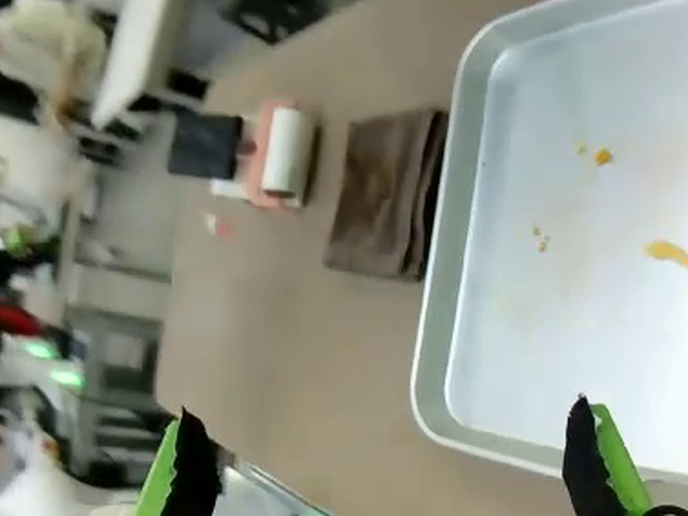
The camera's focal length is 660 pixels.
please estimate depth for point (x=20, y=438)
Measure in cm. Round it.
283
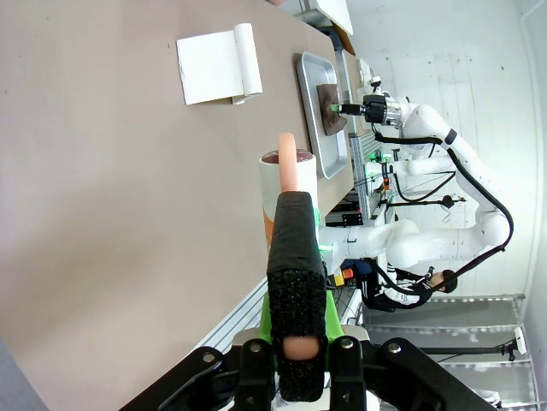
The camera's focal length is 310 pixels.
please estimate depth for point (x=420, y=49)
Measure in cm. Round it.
292
